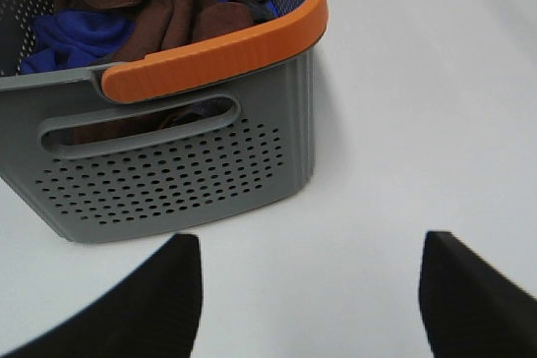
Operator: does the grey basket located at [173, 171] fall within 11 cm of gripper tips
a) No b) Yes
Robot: a
